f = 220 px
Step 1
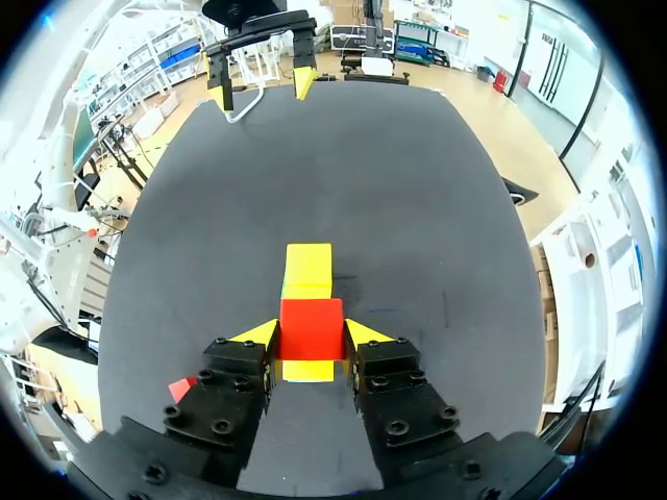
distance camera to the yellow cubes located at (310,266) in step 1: 0.142 m.
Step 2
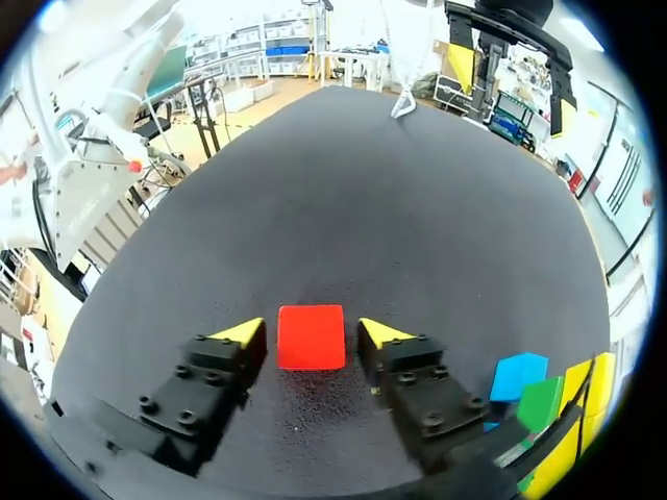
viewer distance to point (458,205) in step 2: 0.181 m.
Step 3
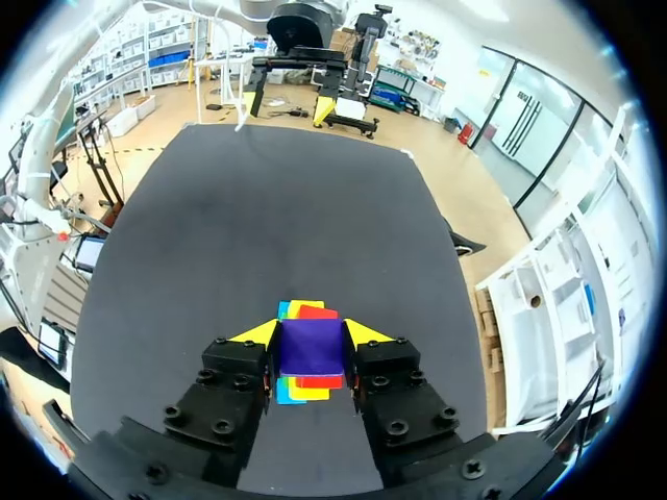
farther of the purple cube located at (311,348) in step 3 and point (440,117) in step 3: Point (440,117) in step 3.
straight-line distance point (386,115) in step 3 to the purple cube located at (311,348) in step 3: 3.788 m.
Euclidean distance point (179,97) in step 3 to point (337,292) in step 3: 3.977 m.
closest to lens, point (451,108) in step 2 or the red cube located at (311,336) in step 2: The red cube located at (311,336) in step 2.
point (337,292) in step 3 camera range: 0.299 m.
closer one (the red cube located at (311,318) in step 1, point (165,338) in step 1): The red cube located at (311,318) in step 1.
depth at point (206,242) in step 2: 0.157 m.
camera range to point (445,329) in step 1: 0.190 m.
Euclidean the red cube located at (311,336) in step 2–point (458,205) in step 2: 0.182 m.
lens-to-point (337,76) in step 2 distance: 3.199 m.
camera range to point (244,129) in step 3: 0.507 m.
